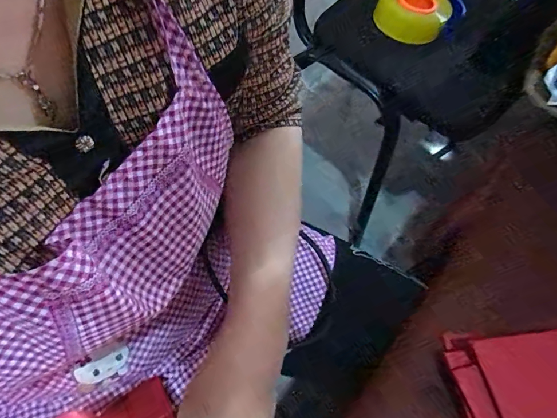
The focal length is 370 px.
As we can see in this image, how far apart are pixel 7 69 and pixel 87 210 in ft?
0.289

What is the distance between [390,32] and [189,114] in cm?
61.3

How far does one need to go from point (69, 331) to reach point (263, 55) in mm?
224

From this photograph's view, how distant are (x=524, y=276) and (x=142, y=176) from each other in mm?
813

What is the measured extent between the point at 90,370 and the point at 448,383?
294 millimetres

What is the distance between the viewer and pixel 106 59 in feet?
0.564

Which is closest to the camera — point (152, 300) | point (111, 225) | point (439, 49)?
point (111, 225)

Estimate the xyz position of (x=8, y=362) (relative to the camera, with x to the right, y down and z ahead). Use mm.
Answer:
(-153, 86, 195)

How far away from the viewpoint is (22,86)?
15.1 centimetres

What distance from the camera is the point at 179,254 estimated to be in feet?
0.855

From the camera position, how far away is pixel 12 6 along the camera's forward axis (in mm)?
130

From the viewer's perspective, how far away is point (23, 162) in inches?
6.24

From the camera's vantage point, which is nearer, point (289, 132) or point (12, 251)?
point (12, 251)

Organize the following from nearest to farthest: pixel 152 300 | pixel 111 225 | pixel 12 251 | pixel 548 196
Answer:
pixel 12 251, pixel 111 225, pixel 152 300, pixel 548 196

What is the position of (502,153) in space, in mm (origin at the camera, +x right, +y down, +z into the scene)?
(416, -109, 751)

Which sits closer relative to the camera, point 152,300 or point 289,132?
point 152,300

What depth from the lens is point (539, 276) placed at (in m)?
0.769

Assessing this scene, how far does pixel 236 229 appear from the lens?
31.3 centimetres

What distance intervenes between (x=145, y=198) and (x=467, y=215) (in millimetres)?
825

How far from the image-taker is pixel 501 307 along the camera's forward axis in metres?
0.839

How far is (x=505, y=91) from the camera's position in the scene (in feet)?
2.511

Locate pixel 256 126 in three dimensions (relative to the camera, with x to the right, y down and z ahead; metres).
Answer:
(-0.021, -0.073, 0.315)

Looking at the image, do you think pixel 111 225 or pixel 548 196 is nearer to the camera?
pixel 111 225
